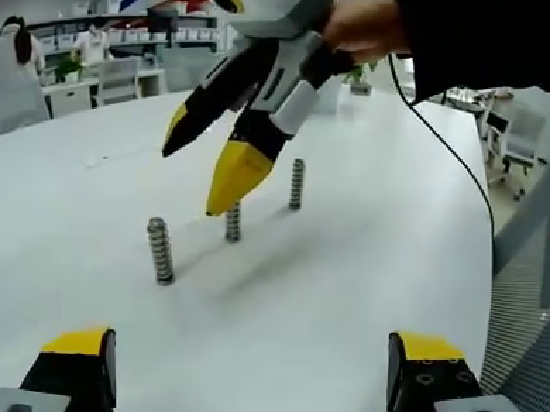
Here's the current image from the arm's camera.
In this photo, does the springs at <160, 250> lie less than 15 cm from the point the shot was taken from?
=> no
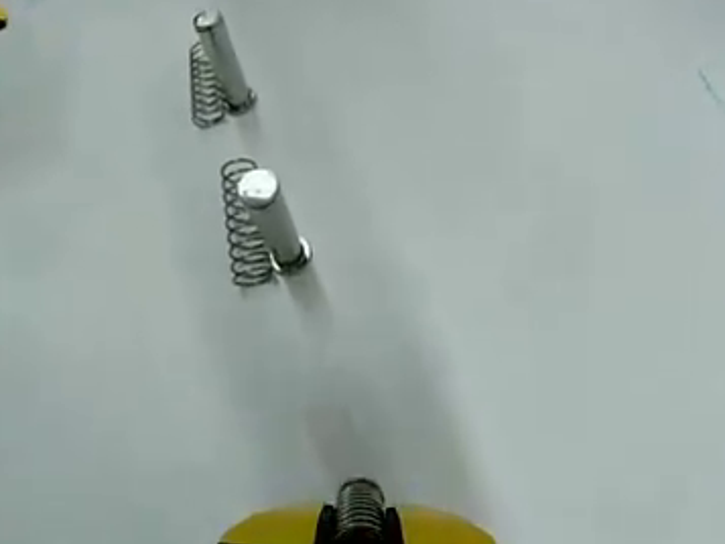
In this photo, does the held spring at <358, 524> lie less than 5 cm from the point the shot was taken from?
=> no
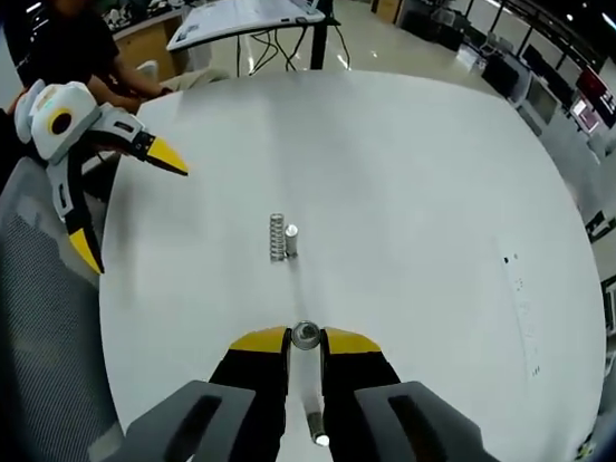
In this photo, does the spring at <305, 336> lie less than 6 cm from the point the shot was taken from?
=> no
